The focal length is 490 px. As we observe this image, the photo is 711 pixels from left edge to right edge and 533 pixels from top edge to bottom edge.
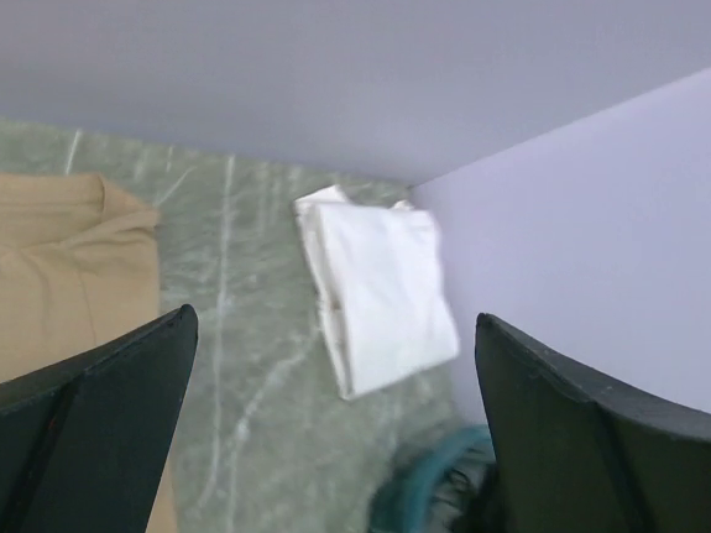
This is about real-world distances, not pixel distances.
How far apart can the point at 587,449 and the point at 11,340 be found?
0.361m

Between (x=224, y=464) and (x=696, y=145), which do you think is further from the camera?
(x=696, y=145)

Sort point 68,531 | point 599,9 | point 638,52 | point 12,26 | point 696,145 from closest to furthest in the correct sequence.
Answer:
point 68,531
point 12,26
point 599,9
point 638,52
point 696,145

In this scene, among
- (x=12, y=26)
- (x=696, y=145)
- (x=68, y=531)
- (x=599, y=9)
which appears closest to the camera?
(x=68, y=531)

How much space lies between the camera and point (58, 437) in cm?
8.1

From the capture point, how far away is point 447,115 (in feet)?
1.730

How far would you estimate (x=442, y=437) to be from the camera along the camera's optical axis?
26.28 inches

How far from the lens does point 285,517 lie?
0.449m

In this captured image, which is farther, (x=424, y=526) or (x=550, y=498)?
(x=424, y=526)

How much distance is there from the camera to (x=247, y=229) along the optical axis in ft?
1.613

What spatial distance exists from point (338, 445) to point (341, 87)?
1.188 ft

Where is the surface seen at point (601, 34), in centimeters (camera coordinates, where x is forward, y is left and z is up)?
(41.4, -21.3, 20.1)

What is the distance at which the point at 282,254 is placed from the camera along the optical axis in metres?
0.519

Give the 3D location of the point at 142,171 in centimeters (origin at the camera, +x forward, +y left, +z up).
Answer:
(41.9, 18.6, 8.3)

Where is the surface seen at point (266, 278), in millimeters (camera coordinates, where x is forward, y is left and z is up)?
(495, 91, -13)

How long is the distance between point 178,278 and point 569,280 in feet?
1.587

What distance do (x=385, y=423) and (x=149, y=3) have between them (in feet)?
1.593

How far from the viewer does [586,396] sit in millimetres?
84

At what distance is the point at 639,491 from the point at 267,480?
1.419 feet

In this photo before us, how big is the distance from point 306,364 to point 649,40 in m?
0.456

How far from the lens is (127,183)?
0.406 metres

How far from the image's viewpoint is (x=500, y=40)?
1.292 feet

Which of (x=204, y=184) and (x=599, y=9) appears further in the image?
(x=204, y=184)
